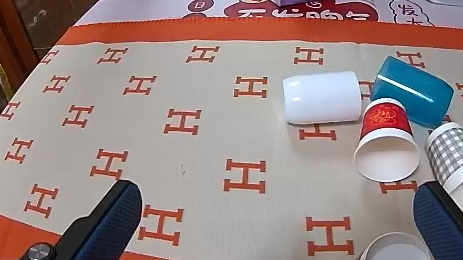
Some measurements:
If a divider is placed between the white cup seen at [315, 97] and the red paper cup seen at [387, 152], on which side of it in the image does the red paper cup seen at [387, 152] end up, right or left?
a) right
b) left
=> a)
Taking horizontal pixel position as a number rising toward the right, does the red paper cup seen at [387, 152] score lower than the white cup seen at [315, 97]?
a) no
b) yes
=> a)
If this image were a map with north pointing down, which of the red paper cup seen at [387, 152] or the white cup seen at [315, 97] would lie further north?
a) the red paper cup
b) the white cup
=> a)
